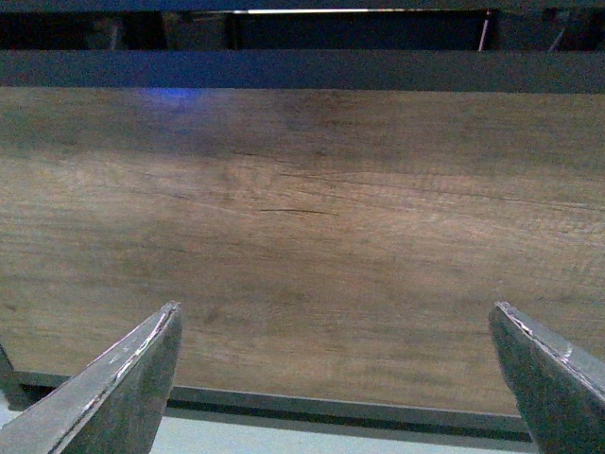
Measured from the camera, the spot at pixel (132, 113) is thirty-five centimetres away.
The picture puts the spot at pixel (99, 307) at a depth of forty-eight centimetres.
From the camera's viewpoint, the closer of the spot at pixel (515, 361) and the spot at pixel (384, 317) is the spot at pixel (515, 361).
